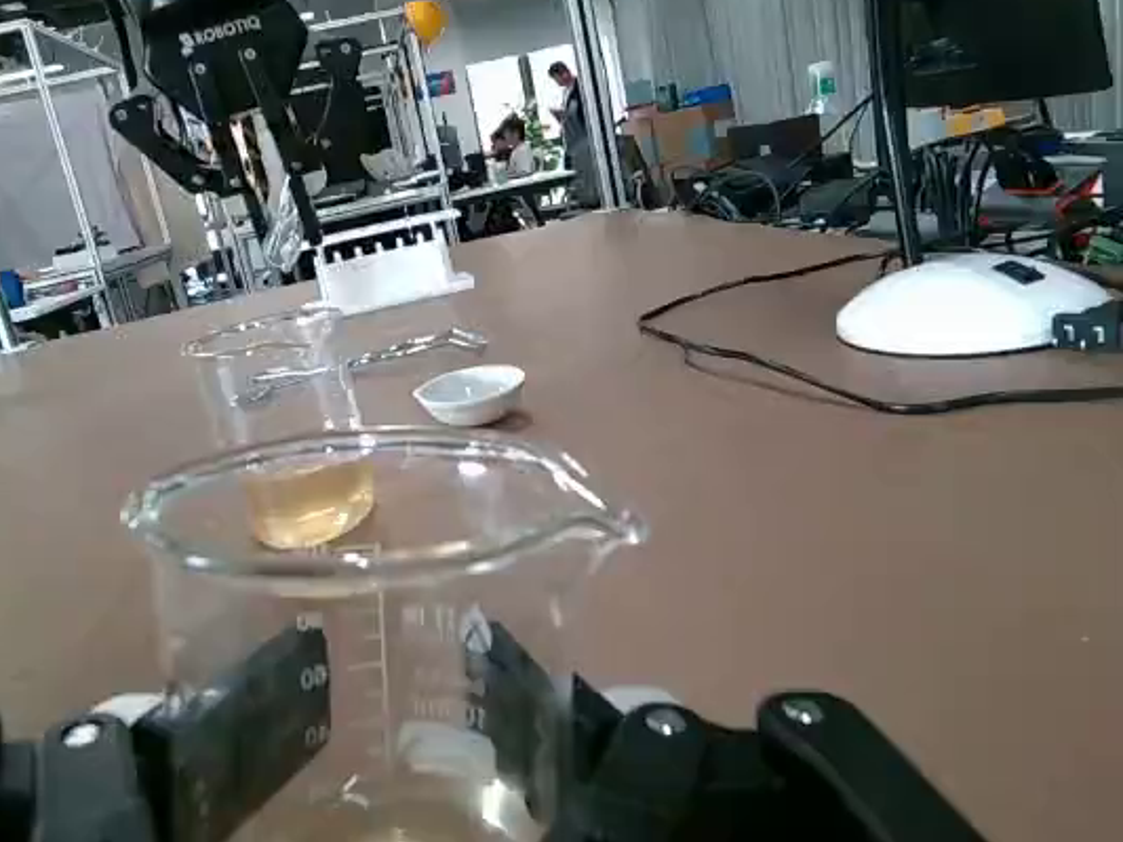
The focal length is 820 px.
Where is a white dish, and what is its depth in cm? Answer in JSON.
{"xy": [470, 396], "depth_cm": 50.1}
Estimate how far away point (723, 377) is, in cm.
49.0
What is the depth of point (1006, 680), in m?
0.210
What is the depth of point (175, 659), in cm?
12.9
